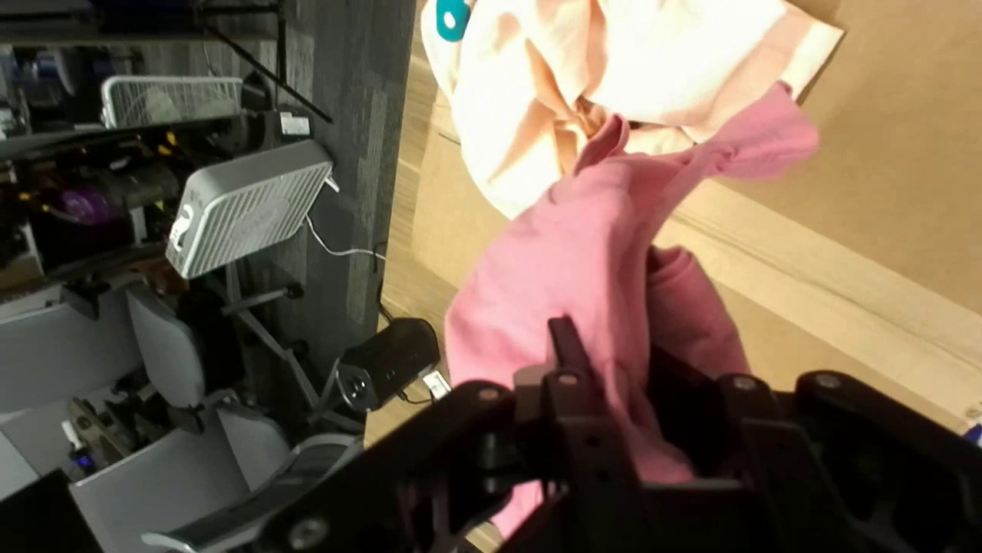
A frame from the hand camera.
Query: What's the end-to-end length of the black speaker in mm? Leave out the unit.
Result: 197
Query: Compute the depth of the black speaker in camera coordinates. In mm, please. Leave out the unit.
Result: 968
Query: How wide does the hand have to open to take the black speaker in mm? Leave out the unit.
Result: 105
